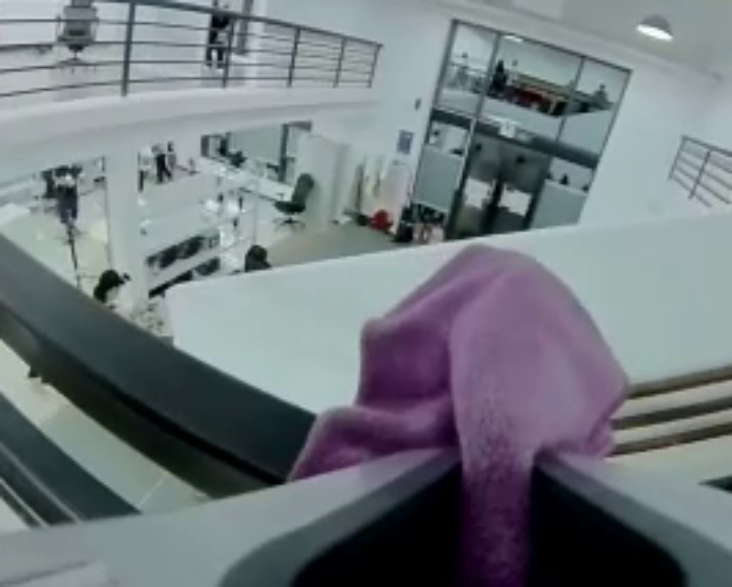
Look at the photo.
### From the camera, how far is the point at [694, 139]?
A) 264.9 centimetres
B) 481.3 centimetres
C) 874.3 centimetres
B

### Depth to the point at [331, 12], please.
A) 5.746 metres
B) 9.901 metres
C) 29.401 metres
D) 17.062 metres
A

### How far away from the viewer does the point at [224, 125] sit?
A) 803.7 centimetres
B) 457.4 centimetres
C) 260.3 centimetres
B

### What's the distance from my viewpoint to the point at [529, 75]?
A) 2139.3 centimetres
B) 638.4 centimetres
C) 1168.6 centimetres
B

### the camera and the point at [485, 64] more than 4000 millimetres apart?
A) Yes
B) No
A

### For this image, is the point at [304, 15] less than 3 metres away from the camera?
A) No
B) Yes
A

